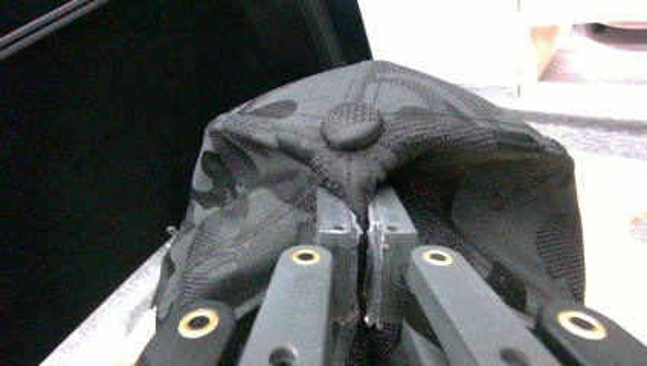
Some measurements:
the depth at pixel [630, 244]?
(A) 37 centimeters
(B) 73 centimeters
(A) 37 centimeters
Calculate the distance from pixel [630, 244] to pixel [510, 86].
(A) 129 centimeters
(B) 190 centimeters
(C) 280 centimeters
(A) 129 centimeters
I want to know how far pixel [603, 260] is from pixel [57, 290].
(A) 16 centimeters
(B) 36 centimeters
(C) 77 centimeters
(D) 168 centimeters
(D) 168 centimeters
